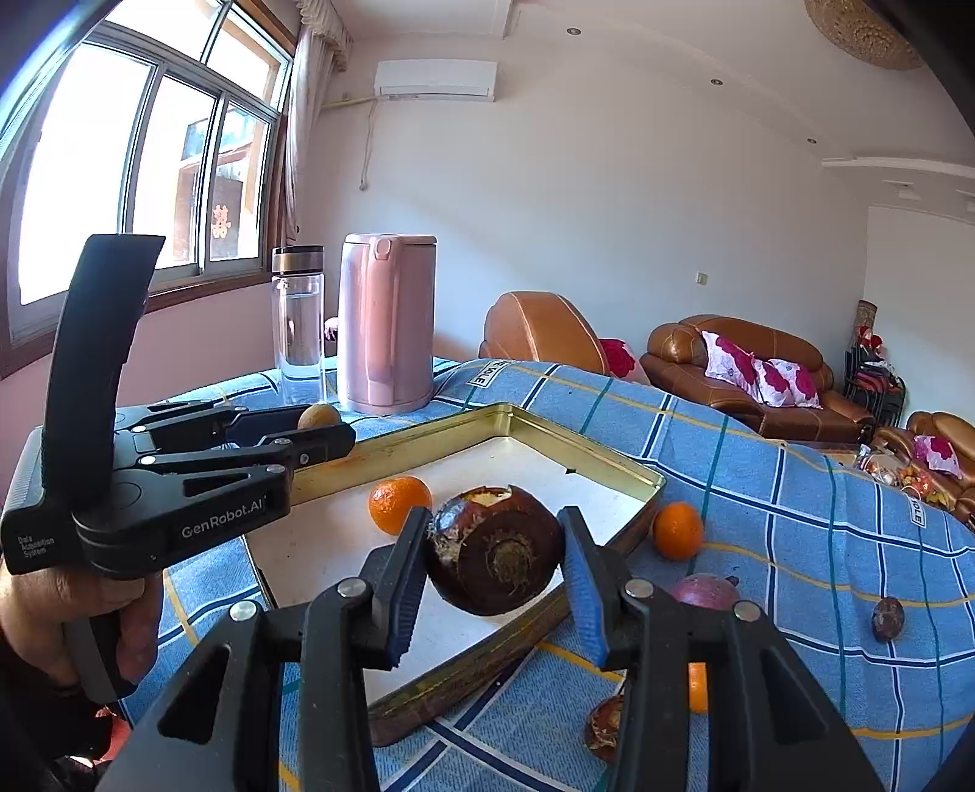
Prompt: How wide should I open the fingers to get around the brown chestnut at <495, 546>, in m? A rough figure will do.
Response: 0.04 m

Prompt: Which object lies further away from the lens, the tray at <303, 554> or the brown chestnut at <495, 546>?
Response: The tray

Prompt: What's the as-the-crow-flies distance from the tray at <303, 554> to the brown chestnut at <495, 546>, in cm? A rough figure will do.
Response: 20 cm

